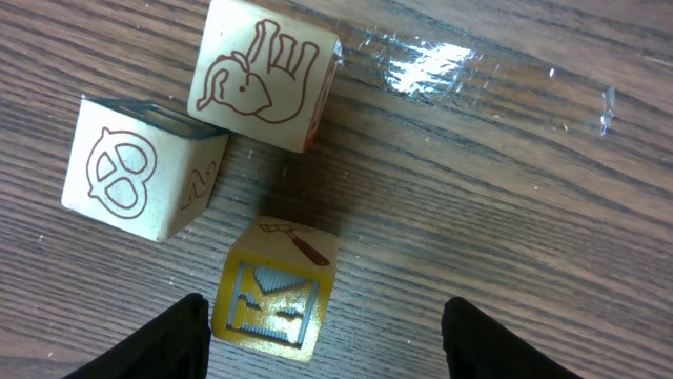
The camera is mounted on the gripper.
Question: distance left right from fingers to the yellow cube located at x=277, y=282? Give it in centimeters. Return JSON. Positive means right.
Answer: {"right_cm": -1.5}

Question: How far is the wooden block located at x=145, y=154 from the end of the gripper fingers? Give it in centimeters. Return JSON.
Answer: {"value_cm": 6.5}

